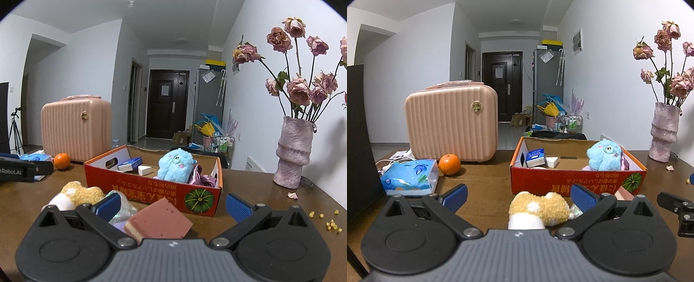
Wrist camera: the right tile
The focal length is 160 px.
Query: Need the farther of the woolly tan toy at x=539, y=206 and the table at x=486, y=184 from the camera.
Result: The table.
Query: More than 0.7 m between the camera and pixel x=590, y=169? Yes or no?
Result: No.
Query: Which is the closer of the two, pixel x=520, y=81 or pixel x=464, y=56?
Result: Pixel x=464, y=56.
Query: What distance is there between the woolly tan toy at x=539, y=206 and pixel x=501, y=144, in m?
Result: Roughly 2.84 m.
